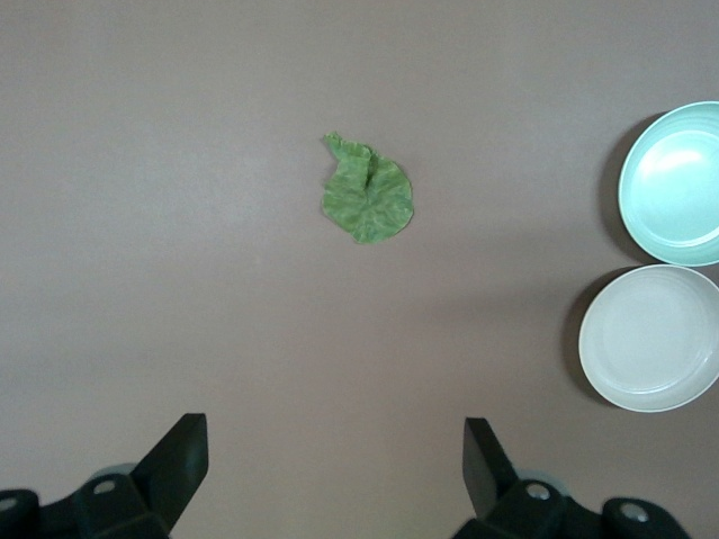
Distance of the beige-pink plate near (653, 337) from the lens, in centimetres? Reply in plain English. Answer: The beige-pink plate near (653, 337) lies at roughly 57 centimetres from the camera.
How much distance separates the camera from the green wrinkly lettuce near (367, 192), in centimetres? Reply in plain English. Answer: From the lens, the green wrinkly lettuce near (367, 192) is about 55 centimetres away.
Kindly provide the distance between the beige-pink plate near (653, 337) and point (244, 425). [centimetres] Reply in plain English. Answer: distance from the beige-pink plate near (653, 337) to point (244, 425) is roughly 56 centimetres
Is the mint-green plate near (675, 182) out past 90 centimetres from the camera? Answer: no
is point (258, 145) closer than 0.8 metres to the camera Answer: yes
